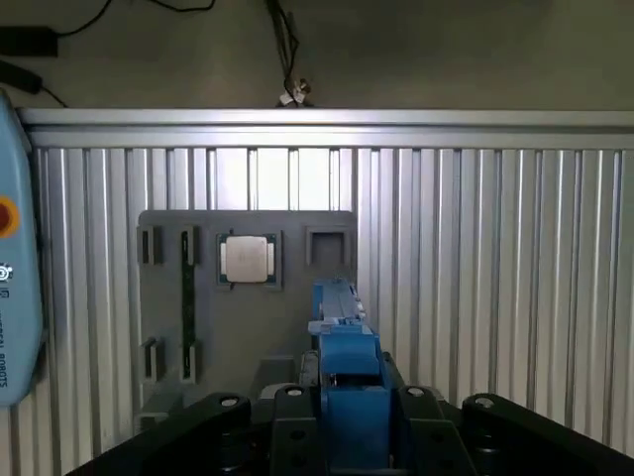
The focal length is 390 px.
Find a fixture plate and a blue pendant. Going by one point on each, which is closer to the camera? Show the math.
Fixture plate: pixel (249, 327), depth ≈ 37.5 cm
Blue pendant: pixel (15, 289), depth ≈ 34.0 cm
Comparison: 34.0 < 37.5
Closer: blue pendant
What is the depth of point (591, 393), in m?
0.389
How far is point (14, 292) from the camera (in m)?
0.341
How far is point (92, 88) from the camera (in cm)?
117.1
